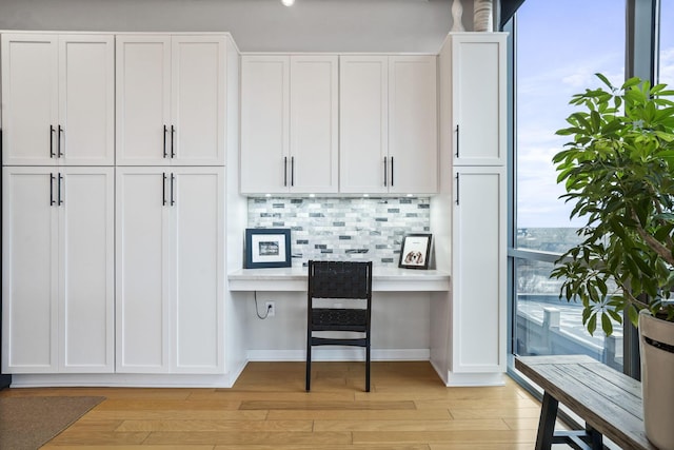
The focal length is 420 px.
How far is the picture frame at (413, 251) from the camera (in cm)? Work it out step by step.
Edge pixels: (415, 233), (415, 269)
True size: about 28.0 cm
Apparent size = 269 - 233 = 36 px
Distance = focal length * true size / apparent size = 420 * 28.0 / 36 = 326.7 cm
